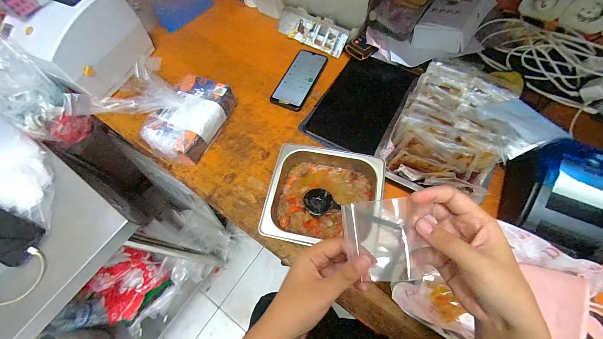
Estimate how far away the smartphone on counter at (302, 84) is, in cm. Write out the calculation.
Opposite edges: (314, 52), (283, 107)
Actual size ≈ 15.0 cm
Size in pixels = sqrt((314 - 283)^2 + (107 - 52)^2) = 63 px
Focal length ≈ 260 px
Depth = focal length * actual size / size in pixels = 260 * 15.0 / 63 = 61.9 cm
